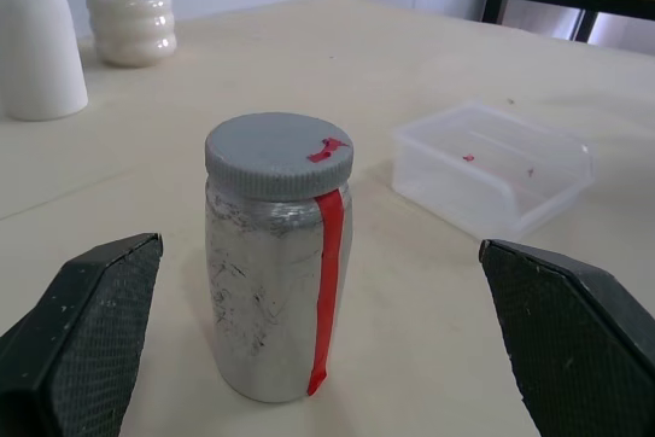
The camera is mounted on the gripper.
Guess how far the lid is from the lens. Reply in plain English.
About 0.149 m.

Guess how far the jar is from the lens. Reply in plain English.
About 0.155 m.

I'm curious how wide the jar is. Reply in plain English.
I'd put it at 0.050 m.

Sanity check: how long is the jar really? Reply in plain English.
I'd say 0.114 m.

